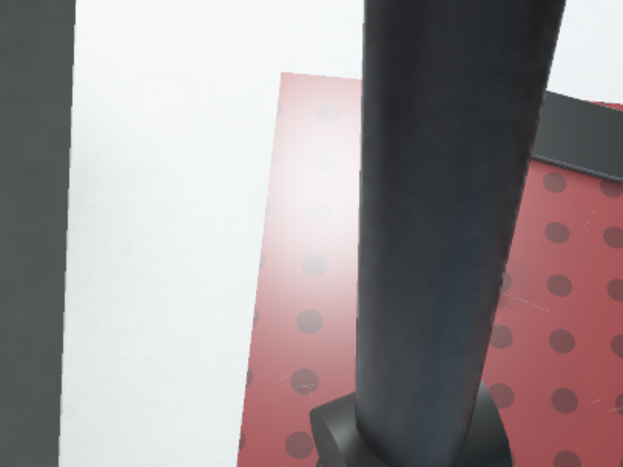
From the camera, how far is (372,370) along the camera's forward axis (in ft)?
1.58

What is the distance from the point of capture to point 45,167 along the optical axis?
6.231 ft

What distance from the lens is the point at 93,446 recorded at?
28.71 inches

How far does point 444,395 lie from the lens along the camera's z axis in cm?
47.9

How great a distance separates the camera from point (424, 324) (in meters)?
0.43

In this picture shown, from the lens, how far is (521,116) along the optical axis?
33.7 cm

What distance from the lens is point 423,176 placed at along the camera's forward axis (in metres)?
0.35

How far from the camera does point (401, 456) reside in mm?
532

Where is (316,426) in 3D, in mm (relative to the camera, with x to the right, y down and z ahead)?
(3, 114, 592)

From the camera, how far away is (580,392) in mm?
759
